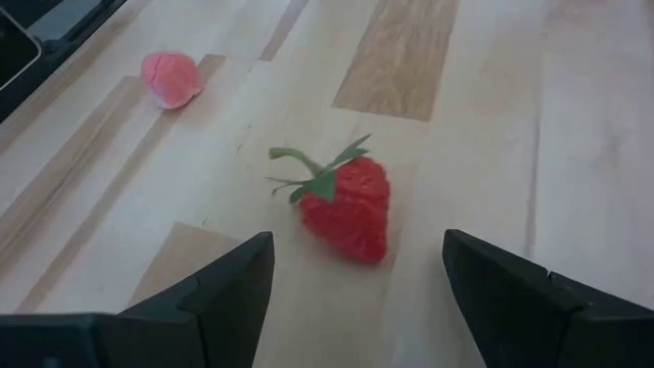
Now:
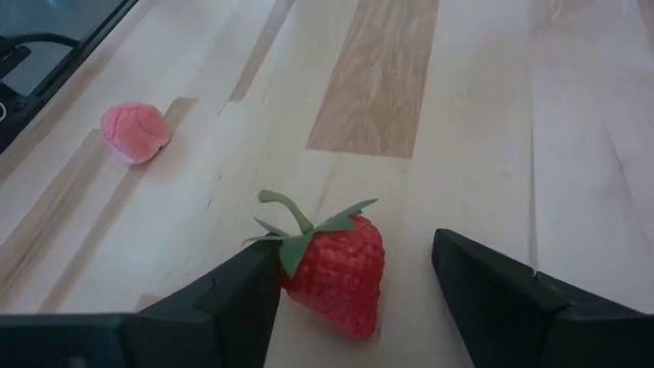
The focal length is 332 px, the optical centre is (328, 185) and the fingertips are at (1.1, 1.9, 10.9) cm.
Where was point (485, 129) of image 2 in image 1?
[497, 103]
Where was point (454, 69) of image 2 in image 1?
[472, 48]
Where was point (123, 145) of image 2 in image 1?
[160, 89]
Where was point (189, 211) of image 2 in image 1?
[219, 154]
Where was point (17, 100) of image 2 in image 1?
[49, 43]
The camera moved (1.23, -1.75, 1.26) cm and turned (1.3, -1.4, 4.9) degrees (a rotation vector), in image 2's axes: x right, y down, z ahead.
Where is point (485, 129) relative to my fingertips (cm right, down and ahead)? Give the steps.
Same point in image 1: (497, 103)
Lens distortion: small
Corrected for the turn = (497, 103) rotated by (-1.3, 1.4, -4.9) degrees = (499, 95)
Parallax in y = 95 - 129 = -34 px
Pixels from centre = 95 - 185 = -90 px
Depth = (focal length * move down - pixels from centre * move ahead) / parallax = (332 * (-1.75) - (-90) * 1.26) / (-34) = (-581 - (-113.4)) / (-34) = -467.6 / (-34) = 13.8 cm
Right of the camera = (x - centre x) * depth / focal length = (485 - 328) * 13.8 / 332 = 6.5 cm
Down from the camera = (y - centre y) * depth / focal length = (129 - 185) * 13.8 / 332 = -2.3 cm
From the fingertips = (right, down, depth) - fingertips = (6.5, -2.3, 13.8) - (1.1, 1.9, 10.9) = (5.4, -4.2, 2.9) cm
Is that point where the fingertips would close? no
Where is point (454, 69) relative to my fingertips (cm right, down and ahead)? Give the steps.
Same point in image 1: (472, 48)
Lens distortion: small
Corrected for the turn = (472, 48) rotated by (-1.3, 1.4, -4.9) degrees = (468, 43)
Parallax in y = 43 - 69 = -26 px
Pixels from centre = 43 - 185 = -142 px
Depth = (focal length * move down - pixels from centre * move ahead) / parallax = (332 * (-1.75) - (-142) * 1.26) / (-26) = (-581 - (-178.92)) / (-26) = -402.08 / (-26) = 15.5 cm
Right of the camera = (x - centre x) * depth / focal length = (454 - 328) * 15.5 / 332 = 5.9 cm
Down from the camera = (y - centre y) * depth / focal length = (69 - 185) * 15.5 / 332 = -5.4 cm
From the fingertips = (right, down, depth) - fingertips = (5.9, -5.4, 15.5) - (1.1, 1.9, 10.9) = (4.8, -7.3, 4.6) cm
Is that point where the fingertips would close? no
